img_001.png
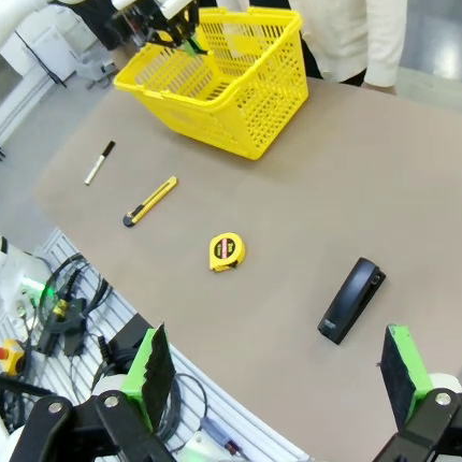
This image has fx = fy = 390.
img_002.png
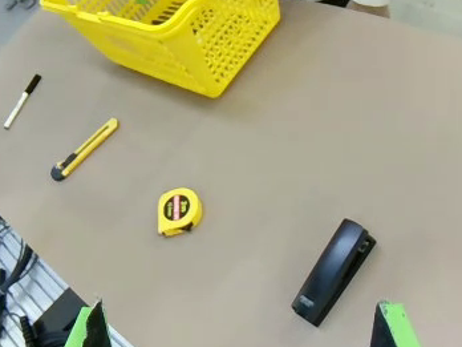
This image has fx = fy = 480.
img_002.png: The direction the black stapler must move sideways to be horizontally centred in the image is left.
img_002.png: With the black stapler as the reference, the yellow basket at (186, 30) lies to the left in the picture.
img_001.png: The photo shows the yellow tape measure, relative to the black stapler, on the left.
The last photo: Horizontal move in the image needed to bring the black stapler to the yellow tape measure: left.
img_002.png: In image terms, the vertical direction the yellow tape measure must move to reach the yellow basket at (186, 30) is up.
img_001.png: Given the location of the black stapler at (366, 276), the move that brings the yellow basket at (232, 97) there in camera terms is 7 inches right, 10 inches down and 3 inches back.
